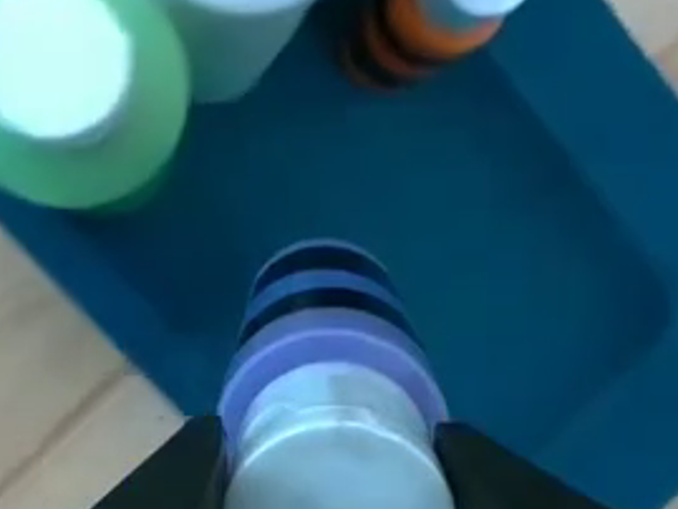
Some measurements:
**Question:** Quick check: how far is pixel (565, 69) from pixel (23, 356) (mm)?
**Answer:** 223 mm

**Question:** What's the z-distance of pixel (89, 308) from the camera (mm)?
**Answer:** 247 mm

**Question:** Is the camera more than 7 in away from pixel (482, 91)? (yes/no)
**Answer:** yes

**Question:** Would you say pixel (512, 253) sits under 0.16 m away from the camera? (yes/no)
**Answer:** no

